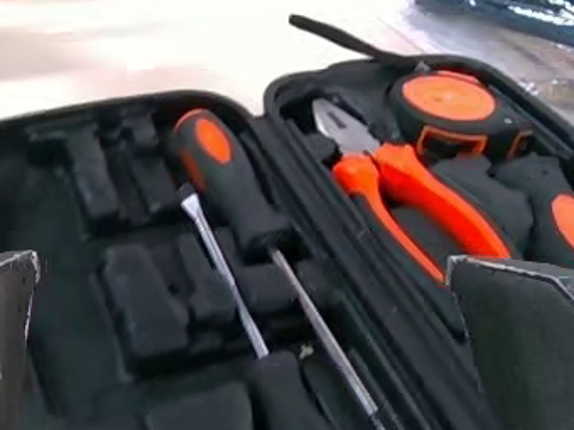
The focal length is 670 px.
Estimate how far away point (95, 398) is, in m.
0.231
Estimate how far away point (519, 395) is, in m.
0.082
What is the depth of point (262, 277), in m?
0.263
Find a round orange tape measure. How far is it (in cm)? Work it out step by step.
Pixel: (449, 115)
Edge pixels: (394, 112), (524, 118)
Size in the image = √((524 - 394)² + (118 - 112)²) = 130 px
True size ≈ 6.4 cm
Depth = focal length · true size / size in the image = 670 · 6.4 / 130 = 33.0 cm
